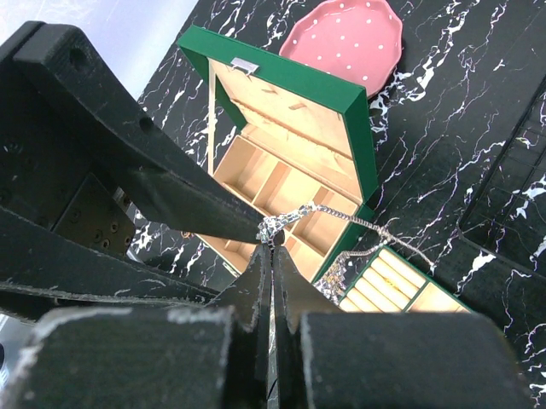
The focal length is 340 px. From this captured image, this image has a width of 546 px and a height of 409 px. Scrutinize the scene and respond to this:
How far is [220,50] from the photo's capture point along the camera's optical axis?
336 millimetres

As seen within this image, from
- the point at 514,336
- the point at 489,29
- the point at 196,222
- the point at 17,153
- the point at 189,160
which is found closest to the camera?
the point at 17,153

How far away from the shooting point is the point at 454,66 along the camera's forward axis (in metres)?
0.438

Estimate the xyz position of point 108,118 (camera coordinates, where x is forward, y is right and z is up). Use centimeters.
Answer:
(12.0, -6.0, 3.2)

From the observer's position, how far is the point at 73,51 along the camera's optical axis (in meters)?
0.109

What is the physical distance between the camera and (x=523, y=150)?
38.5 centimetres

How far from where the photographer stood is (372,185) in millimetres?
391

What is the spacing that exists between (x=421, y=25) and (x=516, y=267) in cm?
34.6

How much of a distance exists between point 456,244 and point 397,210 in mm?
81

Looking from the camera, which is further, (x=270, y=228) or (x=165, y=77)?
(x=165, y=77)

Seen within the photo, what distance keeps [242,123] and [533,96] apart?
1.224 feet

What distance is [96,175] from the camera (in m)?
0.142

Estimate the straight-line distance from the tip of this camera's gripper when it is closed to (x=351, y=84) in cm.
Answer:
17.4

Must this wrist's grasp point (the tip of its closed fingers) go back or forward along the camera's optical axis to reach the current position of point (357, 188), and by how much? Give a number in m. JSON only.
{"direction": "forward", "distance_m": 0.258}

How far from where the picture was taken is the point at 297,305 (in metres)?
0.081

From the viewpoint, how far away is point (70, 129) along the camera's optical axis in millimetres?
125

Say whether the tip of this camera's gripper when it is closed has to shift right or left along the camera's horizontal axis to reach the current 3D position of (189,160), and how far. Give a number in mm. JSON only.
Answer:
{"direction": "left", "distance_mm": 35}

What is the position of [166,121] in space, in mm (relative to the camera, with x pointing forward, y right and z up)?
(689, -227, 180)

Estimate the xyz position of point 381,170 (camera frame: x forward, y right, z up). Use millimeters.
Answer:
(460, 145, 51)

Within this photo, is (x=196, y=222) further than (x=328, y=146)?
No

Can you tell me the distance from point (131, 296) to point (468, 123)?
1.458 ft

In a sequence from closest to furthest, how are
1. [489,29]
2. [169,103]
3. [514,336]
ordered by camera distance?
[514,336]
[489,29]
[169,103]

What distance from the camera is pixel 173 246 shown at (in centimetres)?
61.6

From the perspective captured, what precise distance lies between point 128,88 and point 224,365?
836 millimetres

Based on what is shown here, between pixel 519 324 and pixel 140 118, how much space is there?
1.382 ft

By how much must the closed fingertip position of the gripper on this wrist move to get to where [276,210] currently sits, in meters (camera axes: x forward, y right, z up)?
(0.371, 0.002, 0.016)

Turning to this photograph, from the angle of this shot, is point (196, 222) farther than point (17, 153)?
Yes
